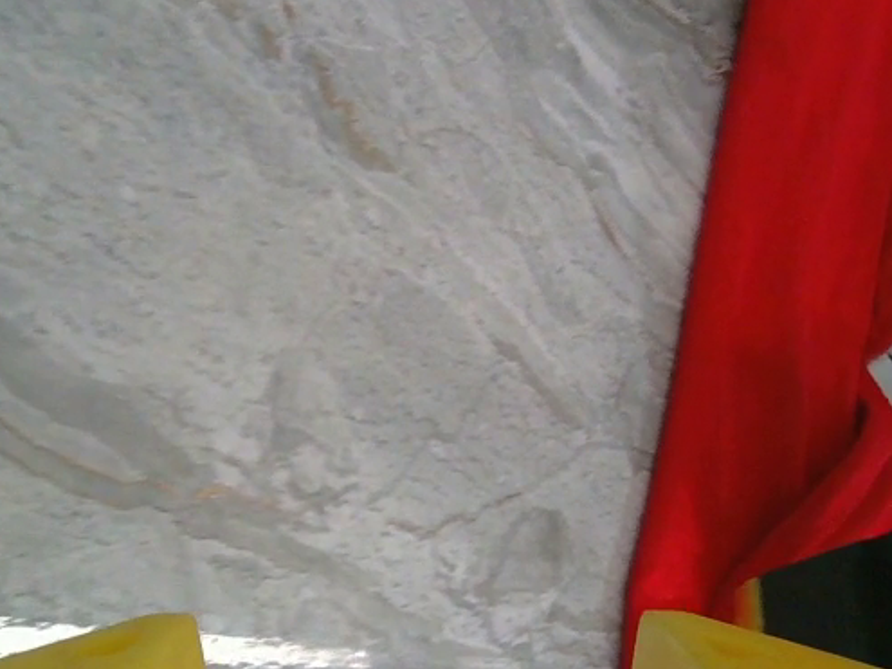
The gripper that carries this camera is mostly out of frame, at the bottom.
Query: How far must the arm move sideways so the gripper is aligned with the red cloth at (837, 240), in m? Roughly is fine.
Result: 0.17 metres right, approximately.
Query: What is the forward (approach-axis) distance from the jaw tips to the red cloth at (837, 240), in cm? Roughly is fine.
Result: About 22 centimetres along the axis.
